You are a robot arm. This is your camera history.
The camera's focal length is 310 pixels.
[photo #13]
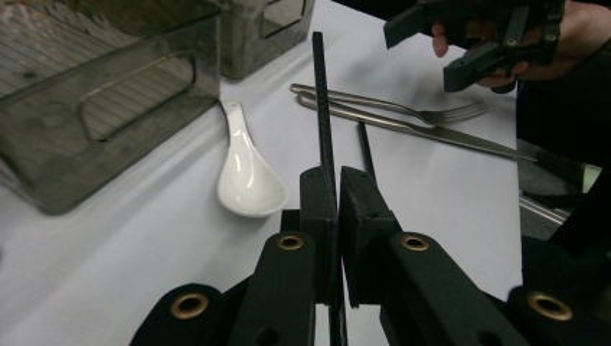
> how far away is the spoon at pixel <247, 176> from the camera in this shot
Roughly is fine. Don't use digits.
Twenty-one centimetres
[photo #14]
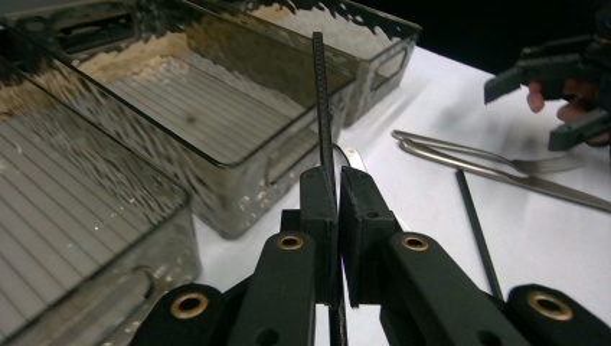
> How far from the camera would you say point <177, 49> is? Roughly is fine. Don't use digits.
Thirty-eight centimetres
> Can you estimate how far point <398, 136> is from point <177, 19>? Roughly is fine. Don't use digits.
Twenty-eight centimetres
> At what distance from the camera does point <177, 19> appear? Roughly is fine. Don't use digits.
Thirty-six centimetres
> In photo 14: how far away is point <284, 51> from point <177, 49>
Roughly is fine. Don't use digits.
Seventeen centimetres
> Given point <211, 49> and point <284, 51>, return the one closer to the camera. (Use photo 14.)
Point <284, 51>
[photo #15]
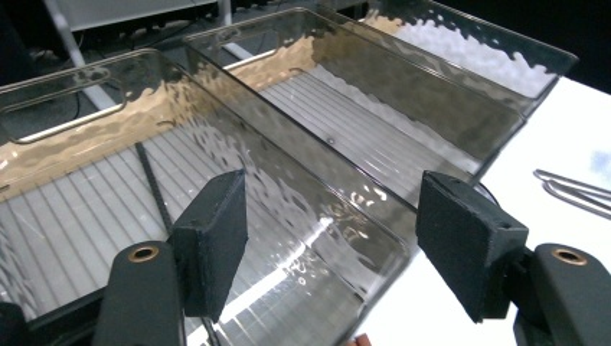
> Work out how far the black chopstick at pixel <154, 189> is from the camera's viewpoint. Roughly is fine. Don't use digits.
Twenty-five centimetres
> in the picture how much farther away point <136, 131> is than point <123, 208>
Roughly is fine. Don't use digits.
Five centimetres
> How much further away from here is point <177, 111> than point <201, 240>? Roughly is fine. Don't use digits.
Twenty-two centimetres
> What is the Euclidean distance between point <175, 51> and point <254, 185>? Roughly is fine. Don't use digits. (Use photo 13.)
Ten centimetres
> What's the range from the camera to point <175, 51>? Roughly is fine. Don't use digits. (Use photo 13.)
Nineteen centimetres
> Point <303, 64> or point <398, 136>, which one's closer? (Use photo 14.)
Point <303, 64>
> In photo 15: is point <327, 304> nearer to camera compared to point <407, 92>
Yes
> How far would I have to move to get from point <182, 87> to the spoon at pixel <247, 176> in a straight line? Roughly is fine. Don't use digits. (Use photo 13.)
Eight centimetres
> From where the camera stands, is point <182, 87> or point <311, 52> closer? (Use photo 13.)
Point <182, 87>
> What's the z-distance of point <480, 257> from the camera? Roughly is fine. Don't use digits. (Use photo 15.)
Seven centimetres
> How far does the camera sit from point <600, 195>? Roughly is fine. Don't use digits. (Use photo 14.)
Thirty-two centimetres
